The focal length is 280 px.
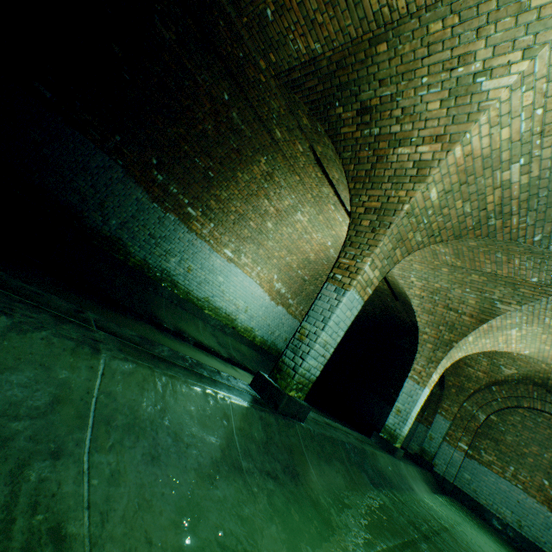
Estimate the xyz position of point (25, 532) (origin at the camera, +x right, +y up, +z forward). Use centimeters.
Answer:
(-88, -90, 97)

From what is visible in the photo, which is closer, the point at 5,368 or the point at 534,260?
the point at 5,368

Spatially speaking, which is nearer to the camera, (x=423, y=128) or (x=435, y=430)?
(x=423, y=128)

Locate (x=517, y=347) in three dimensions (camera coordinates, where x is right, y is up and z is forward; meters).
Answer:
(6.41, -1.89, 7.34)

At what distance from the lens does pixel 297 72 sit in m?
4.40

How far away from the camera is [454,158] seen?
11.0ft

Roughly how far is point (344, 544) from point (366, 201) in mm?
3908

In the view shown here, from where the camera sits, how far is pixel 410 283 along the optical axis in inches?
300

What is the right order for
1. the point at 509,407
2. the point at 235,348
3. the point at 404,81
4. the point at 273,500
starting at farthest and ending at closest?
1. the point at 509,407
2. the point at 235,348
3. the point at 404,81
4. the point at 273,500

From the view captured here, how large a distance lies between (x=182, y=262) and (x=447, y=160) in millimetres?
6201

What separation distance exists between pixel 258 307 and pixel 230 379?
19.9ft

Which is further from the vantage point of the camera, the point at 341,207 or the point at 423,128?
the point at 341,207

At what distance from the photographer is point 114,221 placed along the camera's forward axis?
20.2ft

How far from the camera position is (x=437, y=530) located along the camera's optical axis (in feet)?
15.3

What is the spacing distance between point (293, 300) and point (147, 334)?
6257 mm

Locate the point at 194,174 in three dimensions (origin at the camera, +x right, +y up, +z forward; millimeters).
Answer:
(-2018, 2509, 6832)

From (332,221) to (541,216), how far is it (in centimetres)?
439

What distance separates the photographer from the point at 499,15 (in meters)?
2.57

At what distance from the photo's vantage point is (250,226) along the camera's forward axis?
820 centimetres

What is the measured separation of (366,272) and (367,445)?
13.2ft

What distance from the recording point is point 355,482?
3.77m

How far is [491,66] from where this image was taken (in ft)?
9.17

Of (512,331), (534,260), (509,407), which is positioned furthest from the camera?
(509,407)
